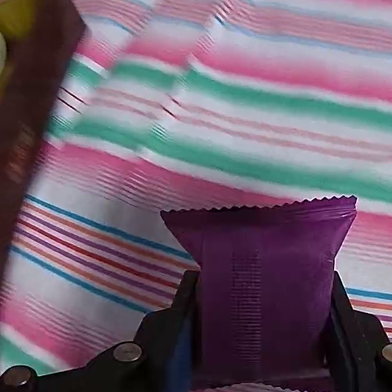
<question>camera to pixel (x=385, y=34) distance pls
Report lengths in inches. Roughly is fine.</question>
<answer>8 in</answer>
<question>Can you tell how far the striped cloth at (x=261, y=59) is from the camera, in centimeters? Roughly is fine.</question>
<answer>22 cm</answer>
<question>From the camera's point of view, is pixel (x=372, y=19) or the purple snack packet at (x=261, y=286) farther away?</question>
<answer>Pixel (x=372, y=19)</answer>
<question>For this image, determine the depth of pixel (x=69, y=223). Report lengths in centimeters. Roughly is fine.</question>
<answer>20 cm</answer>
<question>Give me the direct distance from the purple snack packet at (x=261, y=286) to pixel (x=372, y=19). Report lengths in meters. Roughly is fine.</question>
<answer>0.21 m</answer>
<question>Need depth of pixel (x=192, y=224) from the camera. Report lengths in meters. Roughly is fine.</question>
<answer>0.11 m</answer>
